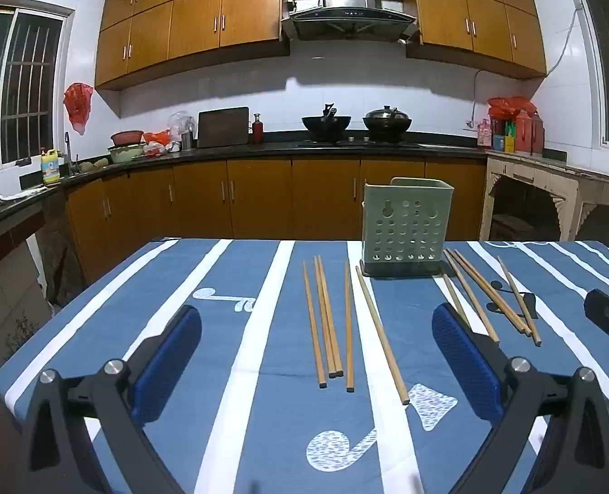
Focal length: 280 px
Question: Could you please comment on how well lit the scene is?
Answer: The room is lit well enough to see the table and the kitchen clearly.

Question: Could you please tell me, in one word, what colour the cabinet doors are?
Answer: Brown

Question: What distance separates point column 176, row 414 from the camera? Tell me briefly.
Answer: Looks like 19.5 cm.

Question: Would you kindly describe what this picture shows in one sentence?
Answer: A gripper reaches over a table with a blue and white striped cloth, where chopsticks lie near a perforated holder, with a kitchen counter and cabinets behind.

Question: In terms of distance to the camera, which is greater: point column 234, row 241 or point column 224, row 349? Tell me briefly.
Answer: Point column 234, row 241 is further.

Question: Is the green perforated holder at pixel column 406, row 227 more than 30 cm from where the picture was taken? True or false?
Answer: True.

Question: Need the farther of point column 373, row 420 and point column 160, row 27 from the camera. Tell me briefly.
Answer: Point column 160, row 27 is further away.

